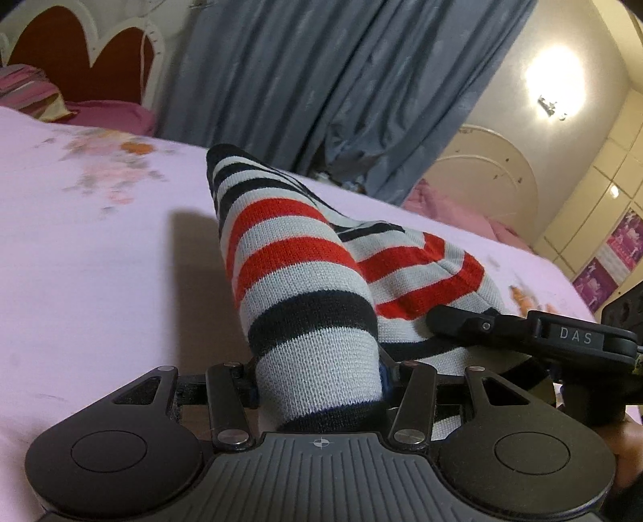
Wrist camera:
Q1. Say which is more distant from the camera: point [560, 221] or point [447, 153]. Use a full sentence.
A1. Between point [560, 221] and point [447, 153], the object deeper in the scene is point [560, 221].

Q2. How far from point [560, 221] is point [133, 333]? A rough figure will do. Use a full sentence.
A2. Point [560, 221] lies at a distance from point [133, 333] of about 11 ft.

Q3. Where along the depth axis is point [170, 134], counting from the camera? A rough figure will do. Use a full sentence.
A3. The scene depth at point [170, 134] is 4 ft.

Q4. From this vantage point, how far off is point [428, 112]? A rough figure will do. Use a full sentence.
A4. From the lens, point [428, 112] is about 4 ft away.

Q5. Where along the depth axis is point [297, 26], counting from the camera? A rough figure will do. Use a full sentence.
A5. The scene depth at point [297, 26] is 3 ft.

Q6. what is distance of point [558, 215] to the camera
A rough figure will do. Use a full sentence.
A6. From the viewpoint of this photo, point [558, 215] is 7 ft away.

